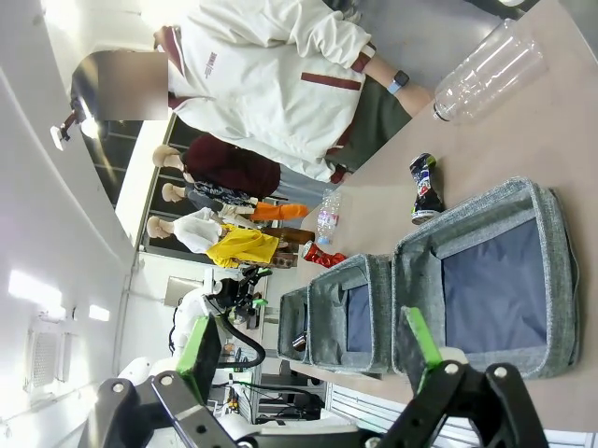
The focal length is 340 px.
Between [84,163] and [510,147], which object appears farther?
[84,163]

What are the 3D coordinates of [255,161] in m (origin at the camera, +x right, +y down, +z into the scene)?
(-0.283, -0.452, 2.142)

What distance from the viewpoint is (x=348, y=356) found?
0.775 meters

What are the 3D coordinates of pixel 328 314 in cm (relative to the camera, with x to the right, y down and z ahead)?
(7.4, 21.3, 84.9)

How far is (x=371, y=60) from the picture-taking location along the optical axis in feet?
2.300

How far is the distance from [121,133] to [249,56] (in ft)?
17.077

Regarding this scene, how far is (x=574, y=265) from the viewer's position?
0.955 feet

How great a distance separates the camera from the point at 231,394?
8.275ft

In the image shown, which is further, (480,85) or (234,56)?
(234,56)

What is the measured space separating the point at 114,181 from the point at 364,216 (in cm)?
515.2

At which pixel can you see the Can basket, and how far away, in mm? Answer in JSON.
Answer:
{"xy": [495, 281], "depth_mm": 415}

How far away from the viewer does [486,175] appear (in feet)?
1.547

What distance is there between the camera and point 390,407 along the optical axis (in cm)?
80.0

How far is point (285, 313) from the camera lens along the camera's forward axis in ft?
3.725

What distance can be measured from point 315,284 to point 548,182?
60.2 centimetres

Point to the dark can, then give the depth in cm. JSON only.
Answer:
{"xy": [422, 191], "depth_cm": 57.0}

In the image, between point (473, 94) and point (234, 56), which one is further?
point (234, 56)

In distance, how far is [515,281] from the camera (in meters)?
0.381

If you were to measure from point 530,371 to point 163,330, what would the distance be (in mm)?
5810
